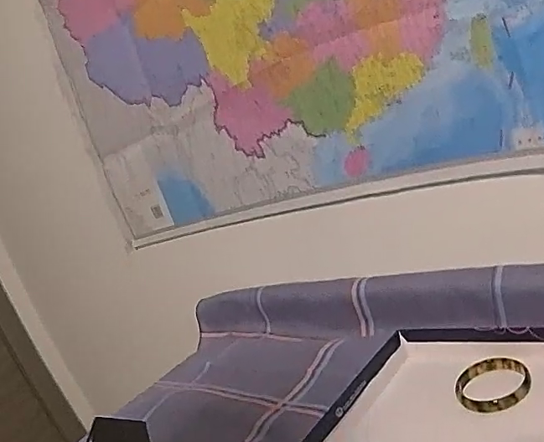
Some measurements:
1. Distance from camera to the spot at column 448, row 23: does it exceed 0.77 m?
no
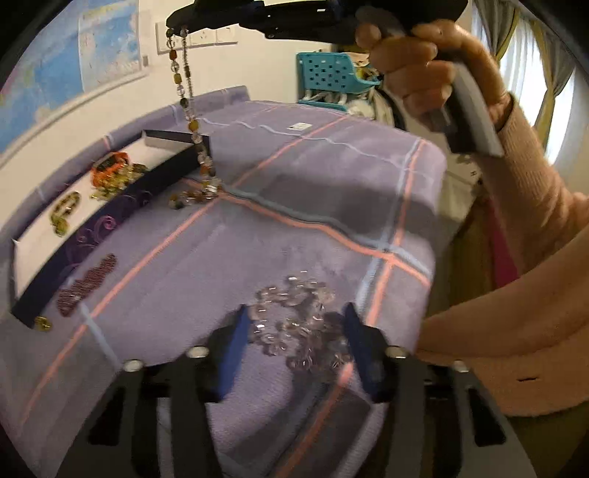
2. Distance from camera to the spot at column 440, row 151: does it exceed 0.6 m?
no
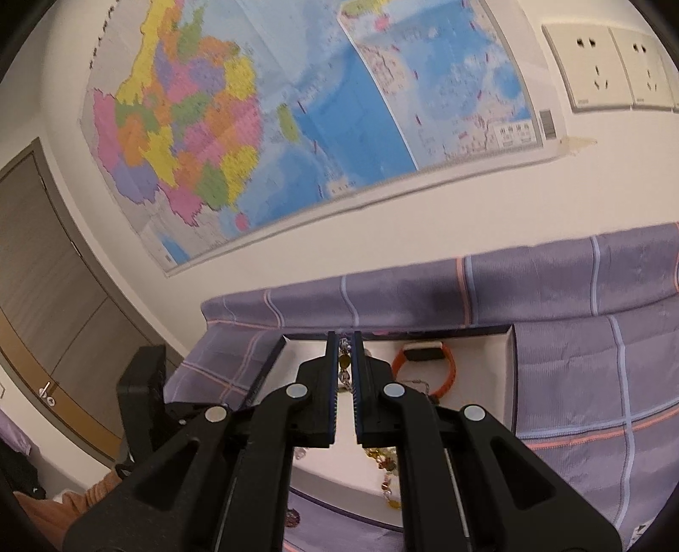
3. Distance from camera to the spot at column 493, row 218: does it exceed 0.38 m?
no
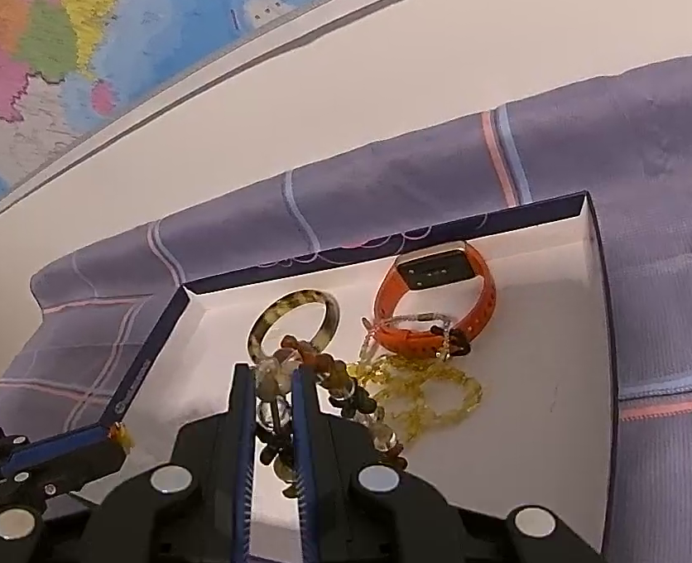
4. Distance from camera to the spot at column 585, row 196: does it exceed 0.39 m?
no
